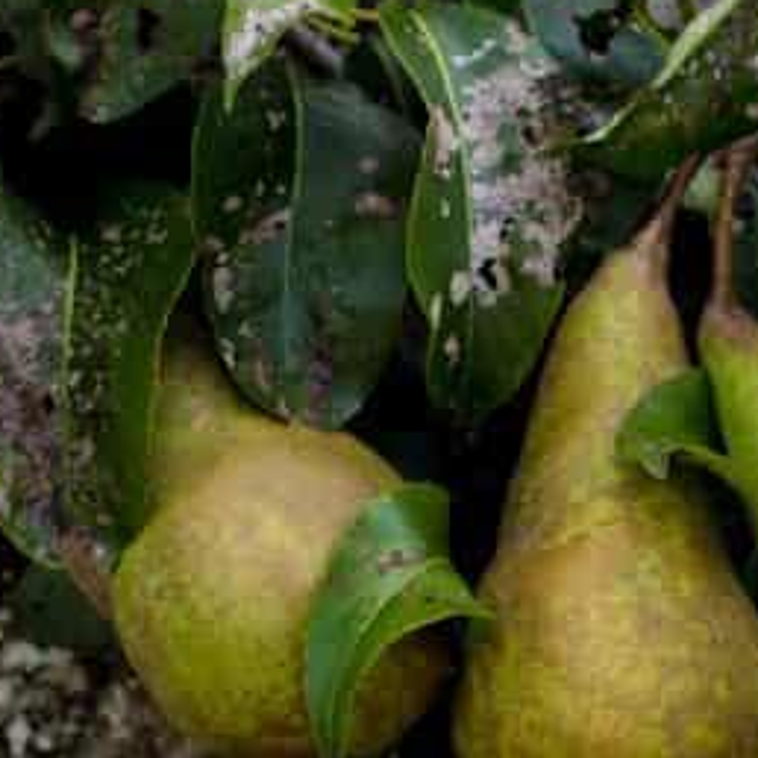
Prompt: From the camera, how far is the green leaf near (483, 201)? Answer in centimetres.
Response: 83.2 cm

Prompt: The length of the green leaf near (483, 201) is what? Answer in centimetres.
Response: 7.9 cm

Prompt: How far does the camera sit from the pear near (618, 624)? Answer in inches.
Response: 31.4 in

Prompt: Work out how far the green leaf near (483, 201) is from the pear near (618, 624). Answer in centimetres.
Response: 9.2 cm

